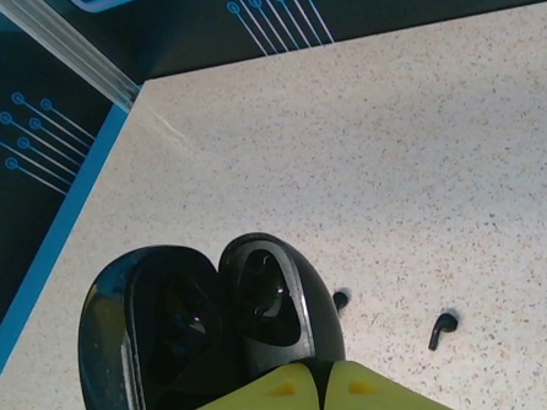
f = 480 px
**I'd like the distance from the camera to the spot at (86,390).**
Depth: 0.095 m.

**Camera distance of the case seen at (216,329)?**
It's roughly 0.092 m from the lens.

**At what distance from the camera does the spot at (416,139) appear?**
The spot at (416,139) sits about 0.486 m away.

**How far into the scene is the spot at (505,219), counting from the camera?**
Depth: 0.394 m.

**Which one's nearer, the spot at (252,85) or the spot at (492,100)?**
The spot at (492,100), I think.

**How far back from the lens is the spot at (248,155)?**
That's 0.615 m.

